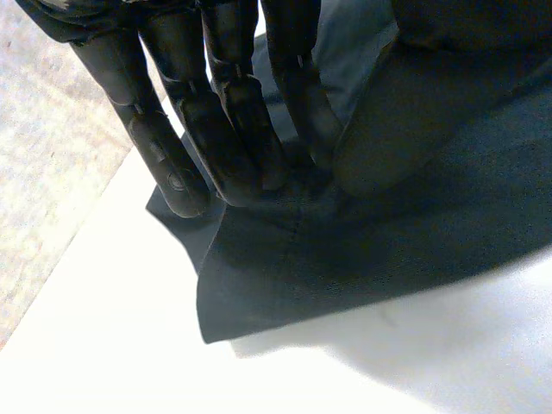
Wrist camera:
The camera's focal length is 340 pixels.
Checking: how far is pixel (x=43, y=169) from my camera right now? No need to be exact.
19 inches
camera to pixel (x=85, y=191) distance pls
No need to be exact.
21 inches
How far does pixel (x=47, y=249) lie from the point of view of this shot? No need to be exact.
19 inches
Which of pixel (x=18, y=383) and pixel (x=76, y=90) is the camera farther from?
pixel (x=76, y=90)
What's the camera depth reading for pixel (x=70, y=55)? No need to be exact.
20 inches
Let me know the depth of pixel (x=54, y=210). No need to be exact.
20 inches
